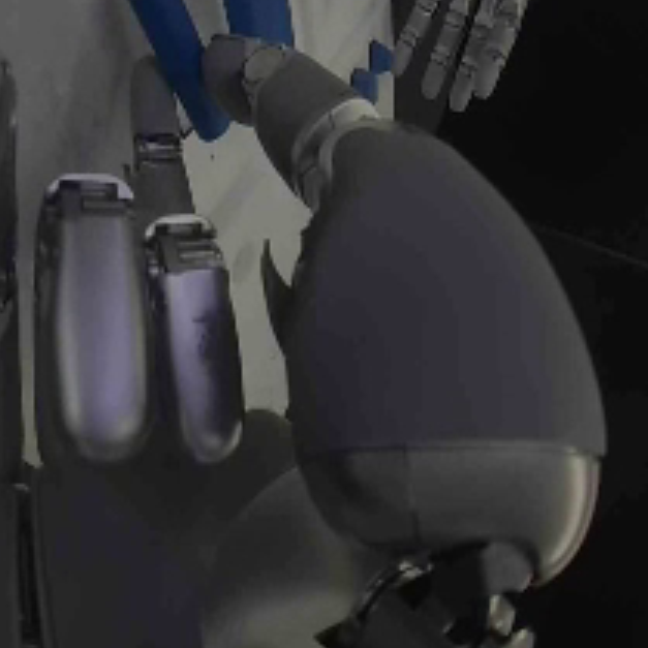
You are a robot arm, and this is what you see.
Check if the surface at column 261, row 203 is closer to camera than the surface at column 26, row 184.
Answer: nope
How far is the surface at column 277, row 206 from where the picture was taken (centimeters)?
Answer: Somewhere near 27.3 cm.
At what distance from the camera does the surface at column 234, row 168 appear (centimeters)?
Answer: The camera is 21.6 cm from the surface at column 234, row 168.
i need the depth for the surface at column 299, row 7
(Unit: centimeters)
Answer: Around 21.2 cm.
